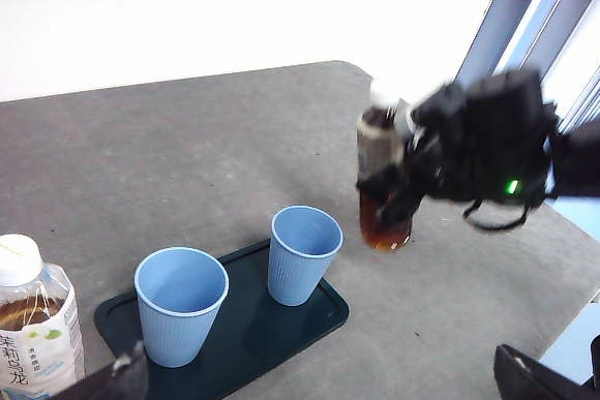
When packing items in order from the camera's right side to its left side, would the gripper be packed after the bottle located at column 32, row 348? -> No
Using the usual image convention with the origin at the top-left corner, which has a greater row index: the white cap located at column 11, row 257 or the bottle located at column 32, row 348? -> The bottle
